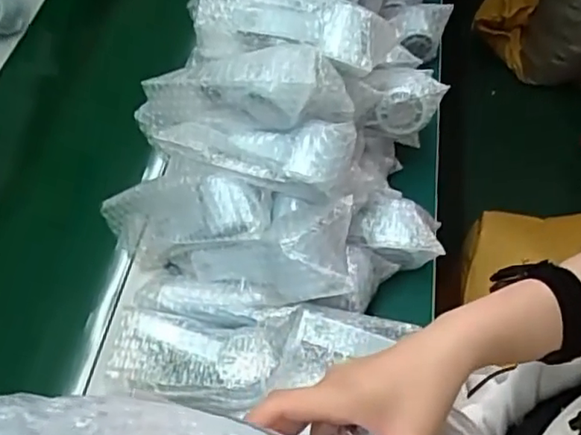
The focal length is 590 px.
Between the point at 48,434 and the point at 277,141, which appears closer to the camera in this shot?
the point at 48,434

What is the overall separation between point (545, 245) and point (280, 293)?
40.67 inches

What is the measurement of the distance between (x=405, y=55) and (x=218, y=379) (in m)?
0.44

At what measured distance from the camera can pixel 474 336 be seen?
0.35m

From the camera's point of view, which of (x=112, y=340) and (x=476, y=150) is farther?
(x=476, y=150)

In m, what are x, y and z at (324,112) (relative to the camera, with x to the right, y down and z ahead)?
(0.034, -0.102, 0.564)

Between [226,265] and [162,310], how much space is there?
0.08m

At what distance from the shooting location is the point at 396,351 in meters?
0.35

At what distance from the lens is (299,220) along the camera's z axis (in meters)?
0.54

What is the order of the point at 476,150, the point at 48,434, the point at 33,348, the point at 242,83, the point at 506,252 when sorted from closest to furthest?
the point at 48,434 < the point at 242,83 < the point at 33,348 < the point at 506,252 < the point at 476,150

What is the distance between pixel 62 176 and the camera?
998mm

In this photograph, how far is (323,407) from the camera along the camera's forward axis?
0.32 meters

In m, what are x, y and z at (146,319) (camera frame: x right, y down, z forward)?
(-0.140, 0.099, 0.591)

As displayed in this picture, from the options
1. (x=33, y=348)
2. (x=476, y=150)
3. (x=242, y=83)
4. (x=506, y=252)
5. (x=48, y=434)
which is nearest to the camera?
(x=48, y=434)

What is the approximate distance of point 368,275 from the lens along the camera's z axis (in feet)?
1.94

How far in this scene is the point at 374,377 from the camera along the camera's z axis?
1.098 ft

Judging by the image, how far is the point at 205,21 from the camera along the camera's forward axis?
2.012 feet

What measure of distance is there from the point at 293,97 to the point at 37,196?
2.055 feet

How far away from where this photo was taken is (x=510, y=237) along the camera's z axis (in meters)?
1.37

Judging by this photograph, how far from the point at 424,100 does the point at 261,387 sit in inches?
13.23

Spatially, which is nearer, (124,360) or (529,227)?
(124,360)

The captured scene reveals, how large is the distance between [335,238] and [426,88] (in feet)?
0.68

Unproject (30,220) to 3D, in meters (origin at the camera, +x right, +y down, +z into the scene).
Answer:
(-0.414, 0.002, 0.974)
